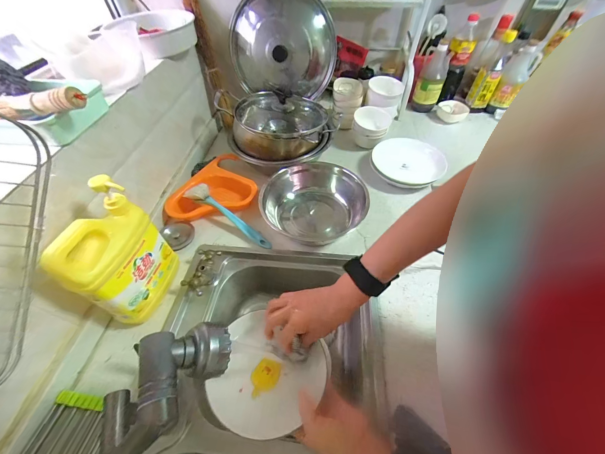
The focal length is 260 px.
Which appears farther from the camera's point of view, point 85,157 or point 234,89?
point 234,89

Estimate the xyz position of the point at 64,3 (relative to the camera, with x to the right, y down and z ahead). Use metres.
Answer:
(-0.613, -0.576, 0.663)

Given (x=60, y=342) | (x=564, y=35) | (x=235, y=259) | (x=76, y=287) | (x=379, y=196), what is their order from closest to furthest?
(x=76, y=287) → (x=60, y=342) → (x=235, y=259) → (x=379, y=196) → (x=564, y=35)

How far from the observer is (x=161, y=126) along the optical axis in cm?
64.0

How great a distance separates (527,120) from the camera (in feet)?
0.971

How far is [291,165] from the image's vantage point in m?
0.652

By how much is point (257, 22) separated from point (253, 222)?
24.31 inches

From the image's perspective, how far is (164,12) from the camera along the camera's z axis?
68.4 cm

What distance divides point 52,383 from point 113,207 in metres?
0.294

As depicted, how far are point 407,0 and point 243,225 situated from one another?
2.706ft

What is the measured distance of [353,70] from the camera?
101.2 centimetres

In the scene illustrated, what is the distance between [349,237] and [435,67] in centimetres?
67.3

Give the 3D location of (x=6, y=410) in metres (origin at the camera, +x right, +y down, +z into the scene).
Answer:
(-0.402, 0.250, 0.350)

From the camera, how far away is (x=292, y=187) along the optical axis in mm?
663

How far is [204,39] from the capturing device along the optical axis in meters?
0.730

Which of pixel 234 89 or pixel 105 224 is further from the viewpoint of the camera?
pixel 234 89

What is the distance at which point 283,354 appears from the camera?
400 millimetres

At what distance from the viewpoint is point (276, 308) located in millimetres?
393

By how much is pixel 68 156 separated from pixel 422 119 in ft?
3.276

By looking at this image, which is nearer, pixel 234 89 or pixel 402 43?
pixel 234 89

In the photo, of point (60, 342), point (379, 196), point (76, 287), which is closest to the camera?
point (76, 287)

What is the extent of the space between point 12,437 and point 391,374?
559mm

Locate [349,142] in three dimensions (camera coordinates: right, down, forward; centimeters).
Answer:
(16.2, -28.9, 87.5)
